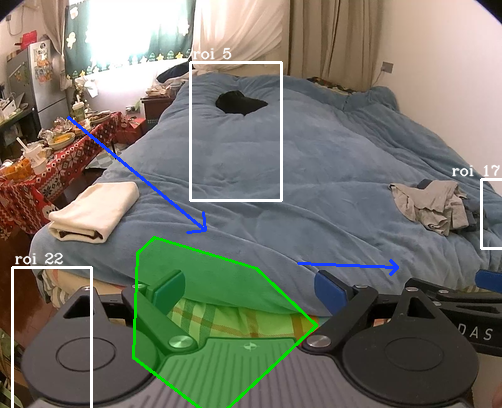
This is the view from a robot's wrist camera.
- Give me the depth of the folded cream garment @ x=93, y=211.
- 37.2 cm
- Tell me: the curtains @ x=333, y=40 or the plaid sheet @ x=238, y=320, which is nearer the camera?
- The plaid sheet
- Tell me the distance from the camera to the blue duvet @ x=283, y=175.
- 62.6 cm
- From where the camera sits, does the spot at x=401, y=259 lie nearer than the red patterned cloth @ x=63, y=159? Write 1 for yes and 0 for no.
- 1
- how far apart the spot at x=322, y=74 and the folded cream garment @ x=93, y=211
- 198.1 cm
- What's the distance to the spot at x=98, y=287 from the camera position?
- 32.7 cm
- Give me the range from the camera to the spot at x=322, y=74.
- 164.6 cm
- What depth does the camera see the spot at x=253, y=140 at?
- 82.2 cm
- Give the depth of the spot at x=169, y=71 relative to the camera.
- 167.0 cm
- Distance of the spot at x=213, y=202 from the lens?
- 53.9 cm
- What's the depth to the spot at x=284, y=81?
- 144.9 cm
